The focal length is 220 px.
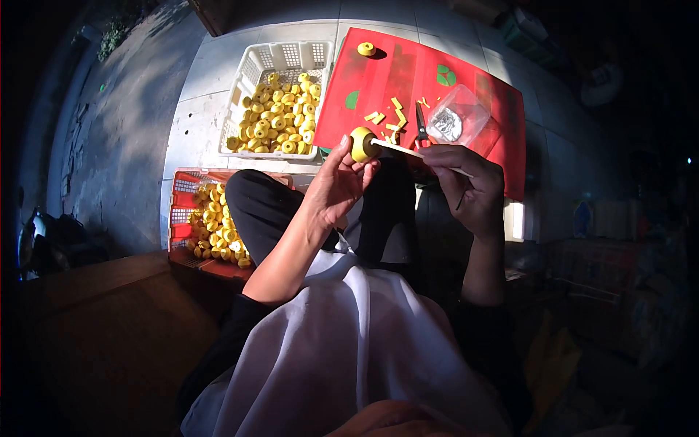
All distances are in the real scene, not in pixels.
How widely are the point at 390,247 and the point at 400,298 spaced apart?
136 millimetres

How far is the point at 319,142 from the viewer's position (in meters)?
0.478

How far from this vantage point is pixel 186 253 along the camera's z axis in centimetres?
67.8

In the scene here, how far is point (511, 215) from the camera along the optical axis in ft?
2.885

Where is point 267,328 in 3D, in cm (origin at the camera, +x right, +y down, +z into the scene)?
(-10.6, 12.4, 21.9)

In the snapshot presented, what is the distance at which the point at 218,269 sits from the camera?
24.88 inches

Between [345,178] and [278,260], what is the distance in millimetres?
159

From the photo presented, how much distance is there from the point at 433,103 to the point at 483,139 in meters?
0.172

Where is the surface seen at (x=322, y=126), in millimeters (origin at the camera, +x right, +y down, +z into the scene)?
(-87, -216, 480)

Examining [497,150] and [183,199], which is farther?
[183,199]

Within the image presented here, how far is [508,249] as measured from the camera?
2.854ft

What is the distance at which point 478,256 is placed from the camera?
0.920 feet

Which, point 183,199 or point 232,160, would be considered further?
point 232,160

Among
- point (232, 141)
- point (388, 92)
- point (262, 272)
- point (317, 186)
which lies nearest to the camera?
point (317, 186)

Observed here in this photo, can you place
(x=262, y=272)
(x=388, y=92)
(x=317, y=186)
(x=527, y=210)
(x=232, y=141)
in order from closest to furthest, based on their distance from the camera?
(x=317, y=186)
(x=262, y=272)
(x=388, y=92)
(x=232, y=141)
(x=527, y=210)

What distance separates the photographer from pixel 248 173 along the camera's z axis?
49.0 centimetres

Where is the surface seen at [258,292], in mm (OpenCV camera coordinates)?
(-161, 114, 317)

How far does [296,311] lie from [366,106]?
46.5 centimetres

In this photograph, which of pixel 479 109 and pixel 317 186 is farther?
pixel 479 109

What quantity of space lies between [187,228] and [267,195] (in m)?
0.502

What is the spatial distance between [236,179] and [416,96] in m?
0.498

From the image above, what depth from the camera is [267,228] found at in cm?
45.9

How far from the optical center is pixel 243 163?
2.536 ft
